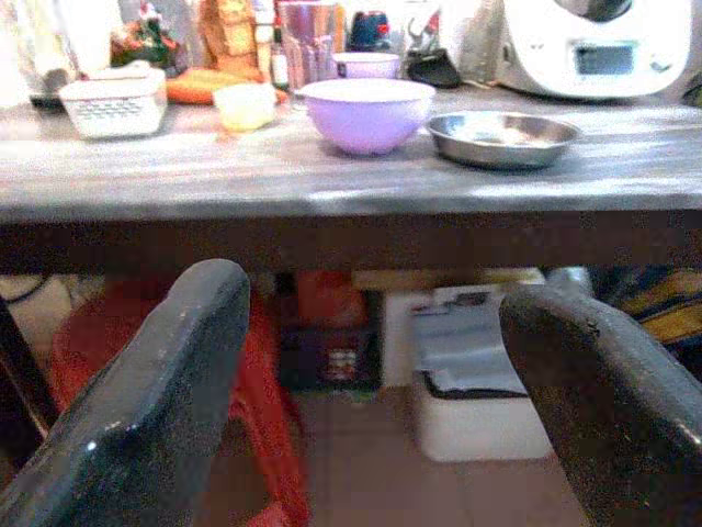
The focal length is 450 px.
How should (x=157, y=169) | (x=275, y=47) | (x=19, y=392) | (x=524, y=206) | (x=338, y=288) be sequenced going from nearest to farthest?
(x=524, y=206) < (x=157, y=169) < (x=19, y=392) < (x=275, y=47) < (x=338, y=288)

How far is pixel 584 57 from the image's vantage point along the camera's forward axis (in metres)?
0.71

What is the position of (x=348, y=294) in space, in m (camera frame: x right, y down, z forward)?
(-0.016, 0.074, 1.006)

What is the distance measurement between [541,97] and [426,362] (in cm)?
51.7

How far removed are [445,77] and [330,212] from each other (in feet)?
2.00

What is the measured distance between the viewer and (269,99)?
576 millimetres

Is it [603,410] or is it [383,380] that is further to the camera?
[383,380]

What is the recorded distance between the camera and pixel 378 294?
993 mm

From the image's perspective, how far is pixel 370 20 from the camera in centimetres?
86.6

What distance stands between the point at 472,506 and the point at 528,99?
0.76 m

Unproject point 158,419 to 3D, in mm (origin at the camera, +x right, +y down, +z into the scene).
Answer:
(-26, 21, 58)

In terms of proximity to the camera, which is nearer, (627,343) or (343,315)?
(627,343)

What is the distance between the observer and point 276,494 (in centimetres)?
72.7

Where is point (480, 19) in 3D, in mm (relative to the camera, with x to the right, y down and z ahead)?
(249, -482, 885)

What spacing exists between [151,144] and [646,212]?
20.50 inches

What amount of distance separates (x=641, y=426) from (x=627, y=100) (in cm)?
87.3

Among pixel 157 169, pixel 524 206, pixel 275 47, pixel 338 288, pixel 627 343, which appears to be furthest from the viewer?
pixel 338 288

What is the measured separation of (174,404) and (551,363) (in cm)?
6.6

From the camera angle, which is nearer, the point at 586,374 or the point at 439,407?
the point at 586,374

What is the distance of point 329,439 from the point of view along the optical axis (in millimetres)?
996

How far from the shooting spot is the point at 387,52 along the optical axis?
889mm

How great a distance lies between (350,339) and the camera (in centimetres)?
105.3

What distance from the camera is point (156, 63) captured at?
76.8cm
